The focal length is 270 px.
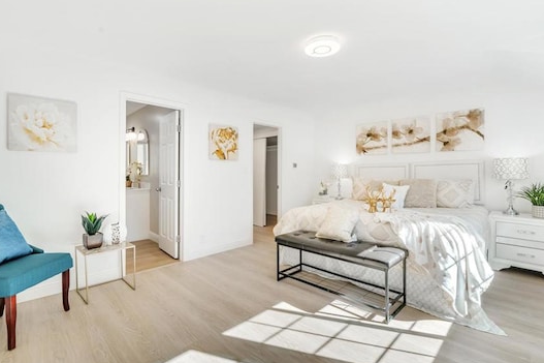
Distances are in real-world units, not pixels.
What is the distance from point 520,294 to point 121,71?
4.99 m

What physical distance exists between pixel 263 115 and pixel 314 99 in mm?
924

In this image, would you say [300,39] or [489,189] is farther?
[489,189]

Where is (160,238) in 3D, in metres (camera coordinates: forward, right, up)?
(4.39, -1.81, -0.92)

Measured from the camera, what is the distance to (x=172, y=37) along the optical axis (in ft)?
8.28

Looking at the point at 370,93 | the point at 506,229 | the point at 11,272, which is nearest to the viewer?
the point at 11,272

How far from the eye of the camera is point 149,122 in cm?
524

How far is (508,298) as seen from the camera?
2646 millimetres

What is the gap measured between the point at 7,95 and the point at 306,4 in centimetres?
282

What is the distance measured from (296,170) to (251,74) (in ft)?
8.38

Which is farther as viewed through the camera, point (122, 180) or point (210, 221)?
point (210, 221)

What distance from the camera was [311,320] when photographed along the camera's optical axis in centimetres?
229

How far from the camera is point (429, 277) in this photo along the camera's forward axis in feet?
7.82

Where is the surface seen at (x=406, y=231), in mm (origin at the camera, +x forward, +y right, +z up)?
(2508, 1257, -463)

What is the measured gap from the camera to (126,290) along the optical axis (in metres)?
2.91

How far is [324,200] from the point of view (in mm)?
5080

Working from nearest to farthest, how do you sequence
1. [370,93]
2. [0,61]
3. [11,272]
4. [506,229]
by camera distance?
[11,272], [0,61], [506,229], [370,93]

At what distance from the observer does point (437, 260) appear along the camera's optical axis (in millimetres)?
2304

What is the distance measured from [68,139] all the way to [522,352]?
4.31m

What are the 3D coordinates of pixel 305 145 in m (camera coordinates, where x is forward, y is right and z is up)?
(5.74, 0.71, 0.77)

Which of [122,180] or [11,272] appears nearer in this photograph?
[11,272]

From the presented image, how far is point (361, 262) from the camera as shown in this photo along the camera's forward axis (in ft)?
7.71

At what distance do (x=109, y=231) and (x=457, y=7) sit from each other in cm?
392
